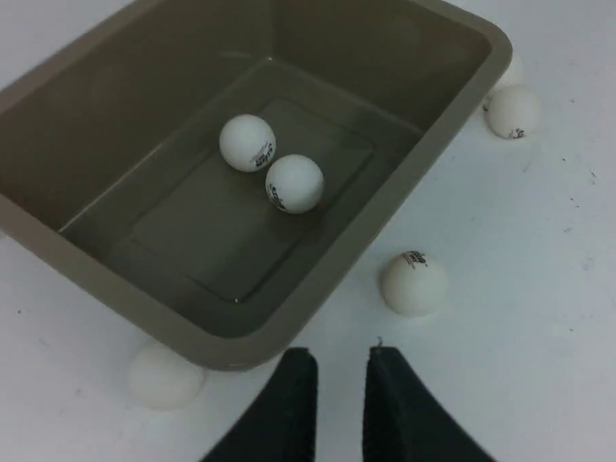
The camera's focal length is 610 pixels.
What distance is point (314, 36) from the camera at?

roughly 486 mm

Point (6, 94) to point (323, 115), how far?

roughly 218 mm

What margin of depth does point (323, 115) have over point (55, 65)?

roughly 118 mm

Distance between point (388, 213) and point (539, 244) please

roughly 158 mm

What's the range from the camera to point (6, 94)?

roughly 332 mm

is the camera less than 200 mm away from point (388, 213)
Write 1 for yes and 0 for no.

0

